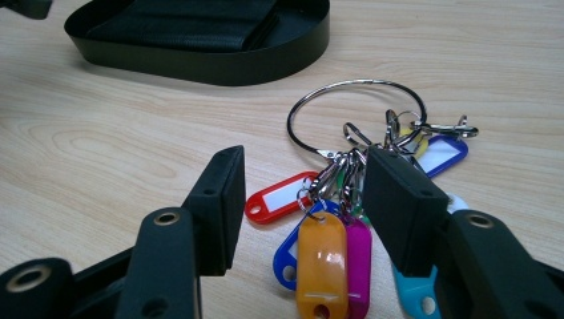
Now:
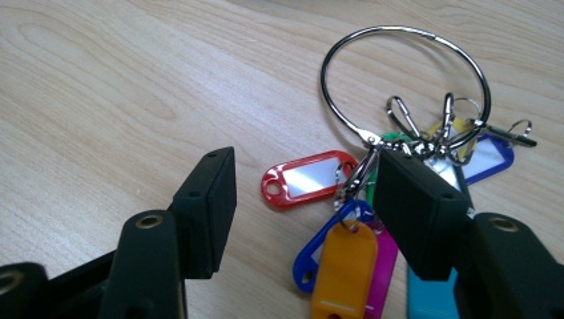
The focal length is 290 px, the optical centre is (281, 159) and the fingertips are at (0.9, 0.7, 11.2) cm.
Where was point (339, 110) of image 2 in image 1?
[305, 144]
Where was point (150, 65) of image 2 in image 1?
[159, 145]
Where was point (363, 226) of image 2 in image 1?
[330, 215]
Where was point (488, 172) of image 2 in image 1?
[447, 163]
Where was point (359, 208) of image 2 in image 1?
[326, 203]
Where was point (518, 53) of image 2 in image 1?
[450, 79]
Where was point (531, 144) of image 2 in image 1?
[474, 131]
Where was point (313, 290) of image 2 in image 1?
[296, 285]
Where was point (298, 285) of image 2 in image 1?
[282, 283]
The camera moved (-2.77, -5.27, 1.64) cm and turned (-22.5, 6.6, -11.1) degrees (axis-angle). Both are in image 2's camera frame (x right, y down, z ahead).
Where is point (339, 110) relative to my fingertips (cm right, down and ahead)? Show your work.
Match in image 1: (305, 144)
Lens distortion: small
Without the rotation = (305, 144) rotated by (22.5, -6.6, 11.1) degrees = (287, 24)
Parallax in y = 24 - 110 = -86 px
Pixels from centre = 24 - 159 = -135 px
Depth = (focal length · move down - pixels from centre · move ahead) / parallax = (290 · (-5.27) - (-135) · 1.64) / (-86) = (-1528.3 - (-221.4)) / (-86) = -1306.9 / (-86) = 15.2 cm
Right of the camera = (x - centre x) · depth / focal length = (339 - 281) · 15.2 / 290 = 3.0 cm
Down from the camera = (y - centre y) · depth / focal length = (110 - 159) · 15.2 / 290 = -2.6 cm
Offset = (right, down, depth) - fingertips = (3.0, -2.6, 15.2) - (0.9, 0.7, 11.2) = (2.1, -3.3, 4.0) cm
Between the fingers? no
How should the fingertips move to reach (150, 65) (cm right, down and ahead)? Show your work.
Match in image 1: (159, 145)
Lens distortion: small
Without the rotation = (159, 145) rotated by (22.5, -6.6, 11.1) degrees = (117, -15)
Parallax in y = -15 - 65 = -80 px
Pixels from centre = -15 - 159 = -174 px
Depth = (focal length · move down - pixels from centre · move ahead) / parallax = (290 · (-5.27) - (-174) · 1.64) / (-80) = (-1528.3 - (-285.36)) / (-80) = -1242.94 / (-80) = 15.5 cm
Right of the camera = (x - centre x) · depth / focal length = (150 - 281) · 15.5 / 290 = -7.0 cm
Down from the camera = (y - centre y) · depth / focal length = (65 - 159) · 15.5 / 290 = -5.0 cm
Offset = (right, down, depth) - fingertips = (-7.0, -5.0, 15.5) - (0.9, 0.7, 11.2) = (-7.9, -5.7, 4.3) cm
Between the fingers? no
